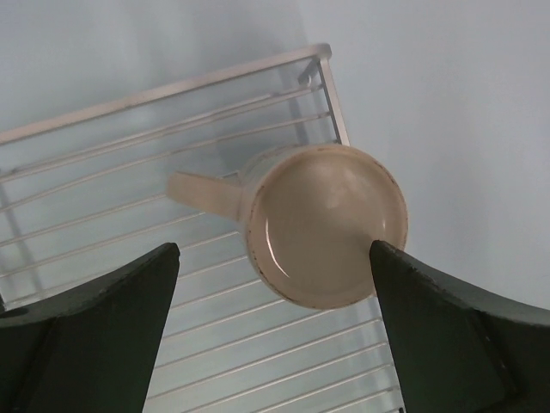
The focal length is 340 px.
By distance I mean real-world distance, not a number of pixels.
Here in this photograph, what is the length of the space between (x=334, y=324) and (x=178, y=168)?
0.728 ft

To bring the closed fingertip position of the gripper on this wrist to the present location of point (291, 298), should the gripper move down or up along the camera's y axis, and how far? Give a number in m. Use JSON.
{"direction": "down", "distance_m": 0.023}

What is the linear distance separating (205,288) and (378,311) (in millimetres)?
180

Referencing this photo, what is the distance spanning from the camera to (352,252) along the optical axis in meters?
0.152

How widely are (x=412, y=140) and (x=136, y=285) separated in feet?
1.019

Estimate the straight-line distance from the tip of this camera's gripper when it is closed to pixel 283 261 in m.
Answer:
0.007

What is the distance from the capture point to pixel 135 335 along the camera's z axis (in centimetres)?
10.3

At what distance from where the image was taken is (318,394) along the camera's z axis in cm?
35.2

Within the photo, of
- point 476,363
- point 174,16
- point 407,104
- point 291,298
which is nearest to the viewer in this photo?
point 476,363

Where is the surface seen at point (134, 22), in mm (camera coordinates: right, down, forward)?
(-129, -168, 299)

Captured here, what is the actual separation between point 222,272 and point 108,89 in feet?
0.652

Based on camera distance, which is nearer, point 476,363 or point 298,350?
point 476,363

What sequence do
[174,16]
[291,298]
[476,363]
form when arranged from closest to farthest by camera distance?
1. [476,363]
2. [291,298]
3. [174,16]

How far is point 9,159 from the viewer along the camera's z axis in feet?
0.974

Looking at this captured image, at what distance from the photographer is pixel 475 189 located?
352mm

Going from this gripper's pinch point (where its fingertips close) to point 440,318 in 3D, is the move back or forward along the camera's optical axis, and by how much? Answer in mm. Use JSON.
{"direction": "back", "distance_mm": 63}

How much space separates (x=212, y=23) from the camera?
0.307m

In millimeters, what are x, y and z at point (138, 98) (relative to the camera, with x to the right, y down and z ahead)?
(-91, -72, 218)

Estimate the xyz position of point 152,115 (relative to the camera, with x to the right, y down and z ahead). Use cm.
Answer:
(-11.6, -8.6, 30.8)

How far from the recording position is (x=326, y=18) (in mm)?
318

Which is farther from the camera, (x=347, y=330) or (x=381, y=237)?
(x=347, y=330)

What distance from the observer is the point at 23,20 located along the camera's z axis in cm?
28.9

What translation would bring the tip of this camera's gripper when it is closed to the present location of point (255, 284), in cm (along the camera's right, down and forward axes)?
(-2.0, 5.7, 18.4)

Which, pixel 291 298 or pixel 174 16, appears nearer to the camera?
pixel 291 298

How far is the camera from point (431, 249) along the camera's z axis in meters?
0.352

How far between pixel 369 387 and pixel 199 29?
39.7cm

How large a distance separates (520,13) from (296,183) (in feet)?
1.185
